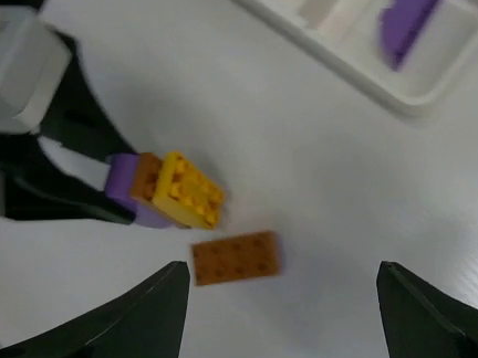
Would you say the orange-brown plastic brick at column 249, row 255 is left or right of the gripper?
left
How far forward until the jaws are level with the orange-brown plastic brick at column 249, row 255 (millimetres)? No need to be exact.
about 91 mm
